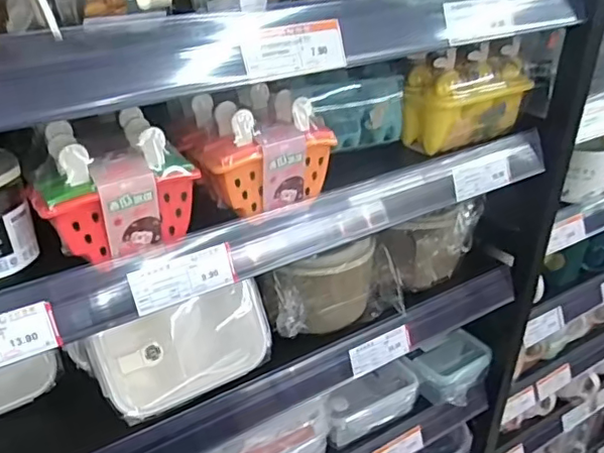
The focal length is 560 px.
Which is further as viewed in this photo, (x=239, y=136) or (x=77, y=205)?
(x=239, y=136)

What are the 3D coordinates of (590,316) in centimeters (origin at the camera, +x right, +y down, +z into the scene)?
(57.5, 18.1, 112.5)

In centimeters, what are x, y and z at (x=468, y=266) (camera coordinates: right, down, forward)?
(25.4, 6.3, 86.3)

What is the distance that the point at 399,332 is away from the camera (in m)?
0.718

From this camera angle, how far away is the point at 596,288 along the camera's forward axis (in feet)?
3.308

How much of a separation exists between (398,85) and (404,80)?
0.019 meters

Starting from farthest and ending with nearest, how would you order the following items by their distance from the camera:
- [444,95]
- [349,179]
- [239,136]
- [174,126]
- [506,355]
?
[506,355] > [349,179] > [444,95] > [174,126] > [239,136]

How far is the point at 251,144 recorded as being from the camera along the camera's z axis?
1.678 ft

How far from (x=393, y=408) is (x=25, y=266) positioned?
58.4 centimetres

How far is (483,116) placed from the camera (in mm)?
697

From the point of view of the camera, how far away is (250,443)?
0.653m

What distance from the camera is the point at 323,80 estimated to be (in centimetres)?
65.7

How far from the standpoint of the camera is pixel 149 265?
47.7 centimetres

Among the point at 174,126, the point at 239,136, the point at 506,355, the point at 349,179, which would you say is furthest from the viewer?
the point at 506,355

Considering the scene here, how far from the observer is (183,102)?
57.4cm

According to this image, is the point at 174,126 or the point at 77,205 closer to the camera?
the point at 77,205

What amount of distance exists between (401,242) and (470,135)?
0.510 feet

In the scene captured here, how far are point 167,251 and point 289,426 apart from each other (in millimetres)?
311

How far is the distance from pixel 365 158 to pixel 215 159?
283 millimetres

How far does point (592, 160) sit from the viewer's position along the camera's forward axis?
2.878 ft

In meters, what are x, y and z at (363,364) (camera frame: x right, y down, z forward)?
(0.077, 0.175, 0.698)

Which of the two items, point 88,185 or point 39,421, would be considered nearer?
point 88,185

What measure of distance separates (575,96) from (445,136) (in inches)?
6.62
